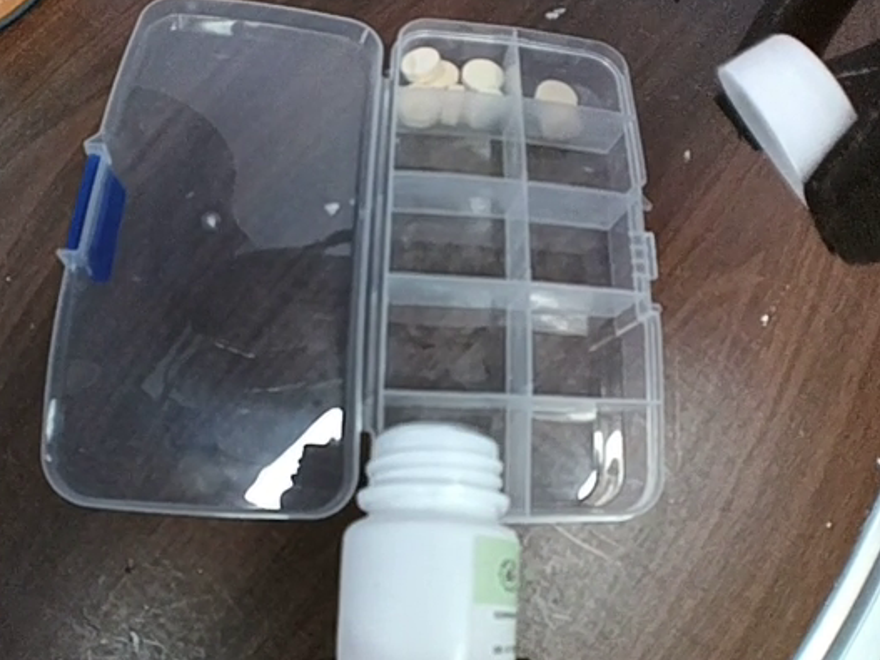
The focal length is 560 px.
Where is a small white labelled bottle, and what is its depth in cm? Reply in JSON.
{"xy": [426, 639], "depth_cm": 7.3}
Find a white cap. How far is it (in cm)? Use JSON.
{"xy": [782, 91], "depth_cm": 5.2}
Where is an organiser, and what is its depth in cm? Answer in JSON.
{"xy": [323, 253], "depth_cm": 13.7}
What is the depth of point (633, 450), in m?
0.14
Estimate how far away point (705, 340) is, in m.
0.14
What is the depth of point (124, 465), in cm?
12.7
